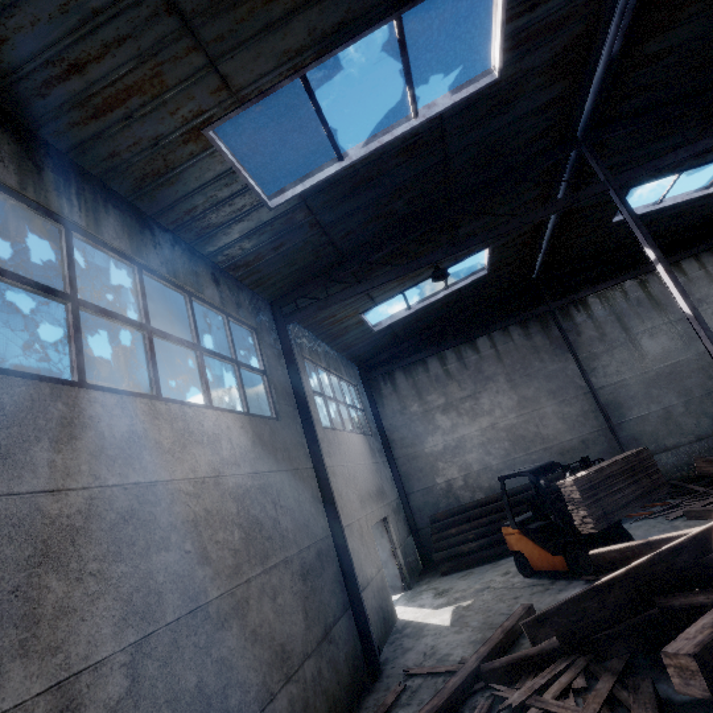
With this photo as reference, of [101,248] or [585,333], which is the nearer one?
[101,248]

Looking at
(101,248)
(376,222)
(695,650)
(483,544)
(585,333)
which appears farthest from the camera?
(585,333)

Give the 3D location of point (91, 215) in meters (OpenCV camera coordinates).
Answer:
(-3.28, -1.75, 5.22)

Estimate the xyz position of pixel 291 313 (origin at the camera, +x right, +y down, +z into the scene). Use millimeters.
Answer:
(-1557, -1042, 10097)

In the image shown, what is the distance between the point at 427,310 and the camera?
15.3m

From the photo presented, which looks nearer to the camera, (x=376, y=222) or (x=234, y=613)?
(x=234, y=613)

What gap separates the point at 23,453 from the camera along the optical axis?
3.44 metres

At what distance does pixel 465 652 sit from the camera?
7621mm

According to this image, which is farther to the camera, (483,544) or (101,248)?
(483,544)

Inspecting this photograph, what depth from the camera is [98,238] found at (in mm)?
5275

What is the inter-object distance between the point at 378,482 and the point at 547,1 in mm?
12457

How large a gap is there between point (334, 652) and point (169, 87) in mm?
8491

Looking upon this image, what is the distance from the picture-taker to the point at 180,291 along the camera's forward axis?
265 inches

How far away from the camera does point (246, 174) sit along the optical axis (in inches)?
259

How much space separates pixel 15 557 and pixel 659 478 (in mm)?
10802

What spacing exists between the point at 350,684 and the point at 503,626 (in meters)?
2.77

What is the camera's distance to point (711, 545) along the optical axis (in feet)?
16.1

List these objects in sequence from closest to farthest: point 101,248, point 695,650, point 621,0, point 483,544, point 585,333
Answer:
point 695,650 < point 101,248 < point 621,0 < point 483,544 < point 585,333

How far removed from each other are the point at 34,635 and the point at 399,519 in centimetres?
1288

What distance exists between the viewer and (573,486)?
8104 mm

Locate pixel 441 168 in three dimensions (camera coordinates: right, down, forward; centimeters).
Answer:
(171, -379, 829)

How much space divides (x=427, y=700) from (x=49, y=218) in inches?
323

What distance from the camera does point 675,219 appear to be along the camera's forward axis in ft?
47.0
